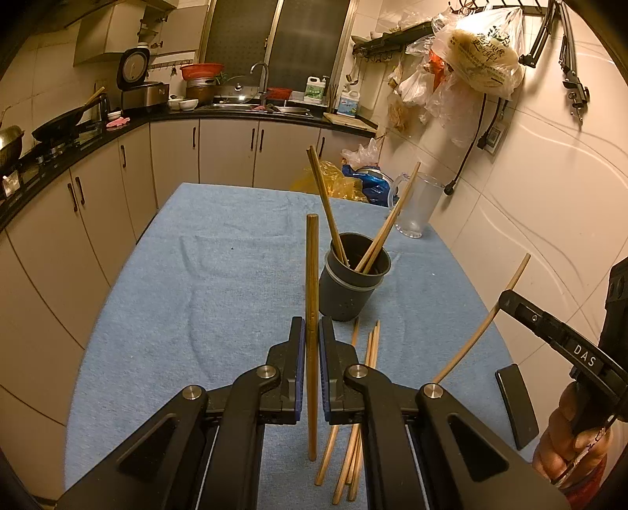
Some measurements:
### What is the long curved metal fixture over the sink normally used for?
It is a tap, used to supply water for washing and rinsing.

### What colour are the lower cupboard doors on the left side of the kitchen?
Cream or beige

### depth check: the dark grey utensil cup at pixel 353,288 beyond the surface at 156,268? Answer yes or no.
No

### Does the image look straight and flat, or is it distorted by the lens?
It is distorted by a wide-angle lens, with curved lines toward the edges.

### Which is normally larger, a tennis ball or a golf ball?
A tennis ball

